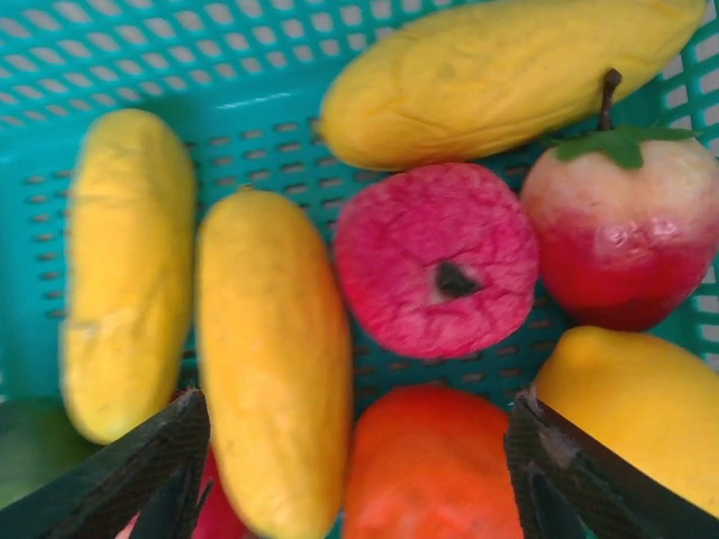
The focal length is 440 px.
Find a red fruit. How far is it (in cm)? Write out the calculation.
Position in the image: (435, 244)
Edge pixels: (346, 295), (530, 228)
Apparent size = sqrt((530 - 346)^2 + (295 - 228)^2) = 196 px
Real size: about 5.8 cm
Distance from the camera = focal length * real size / apparent size = 440 * 5.8 / 196 = 13.0 cm
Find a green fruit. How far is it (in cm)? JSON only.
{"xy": [41, 444], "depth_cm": 15.7}
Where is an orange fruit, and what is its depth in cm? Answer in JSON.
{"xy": [428, 463], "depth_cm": 12.7}
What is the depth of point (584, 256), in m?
0.137
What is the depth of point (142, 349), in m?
0.156
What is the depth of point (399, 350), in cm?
13.2
